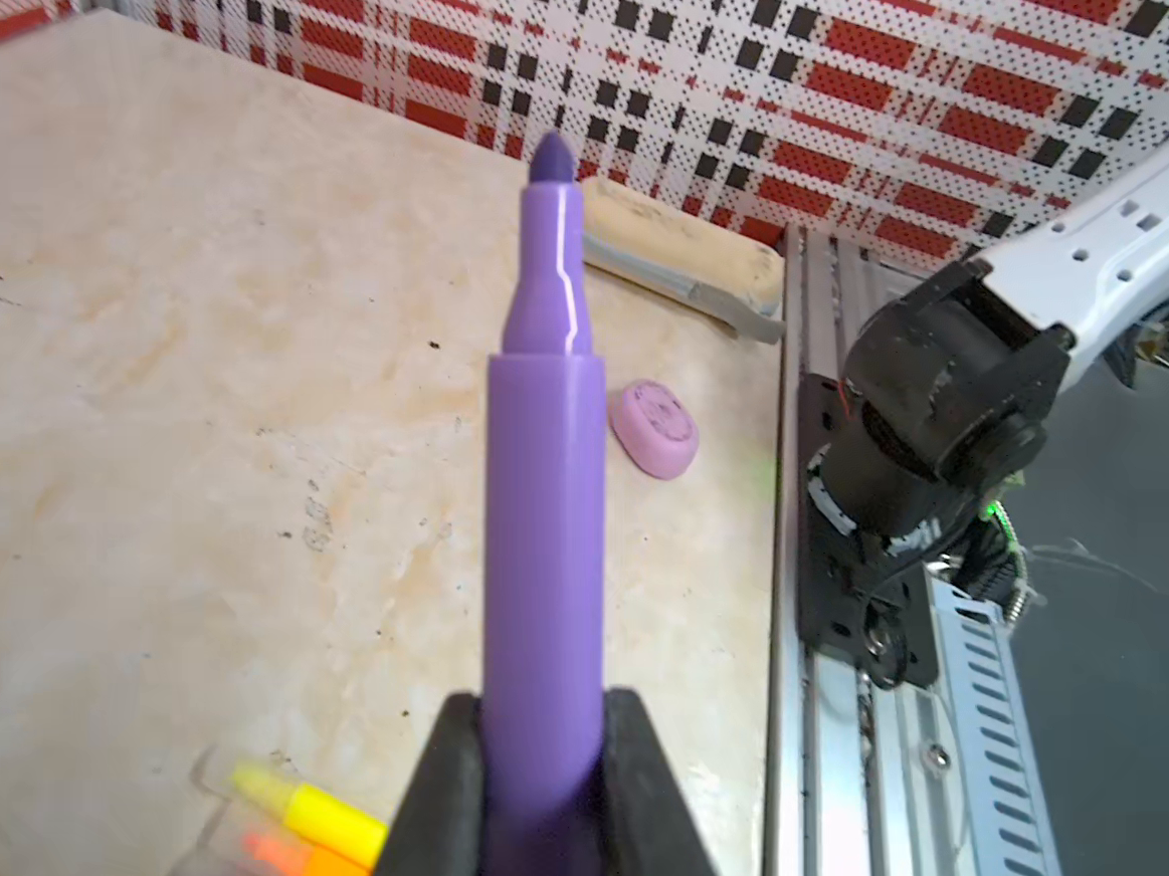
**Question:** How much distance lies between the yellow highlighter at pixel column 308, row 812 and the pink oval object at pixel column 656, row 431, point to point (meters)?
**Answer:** 0.240

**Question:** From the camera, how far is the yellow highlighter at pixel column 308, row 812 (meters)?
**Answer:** 0.250

